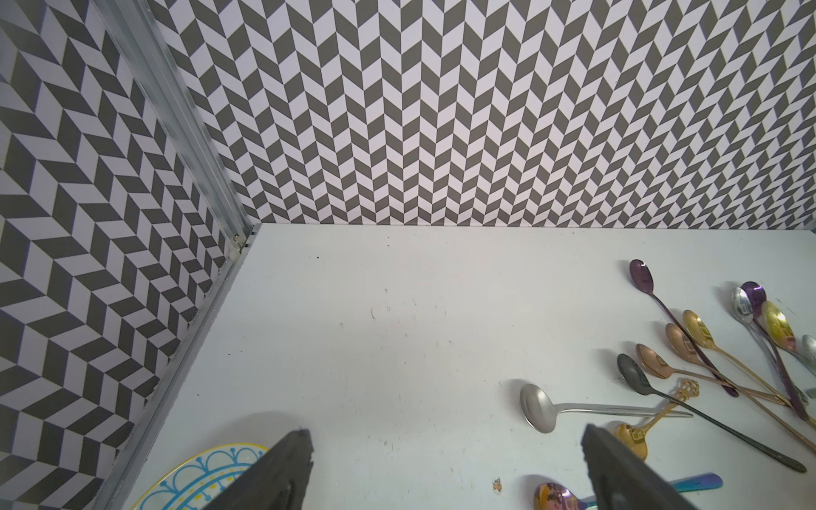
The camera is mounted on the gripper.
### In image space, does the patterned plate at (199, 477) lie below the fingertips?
yes

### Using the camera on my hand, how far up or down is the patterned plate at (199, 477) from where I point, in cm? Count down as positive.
18.7

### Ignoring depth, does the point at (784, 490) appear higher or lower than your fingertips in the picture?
lower

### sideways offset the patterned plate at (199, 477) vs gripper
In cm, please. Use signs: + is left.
21.2

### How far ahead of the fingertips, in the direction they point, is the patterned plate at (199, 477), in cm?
9.1

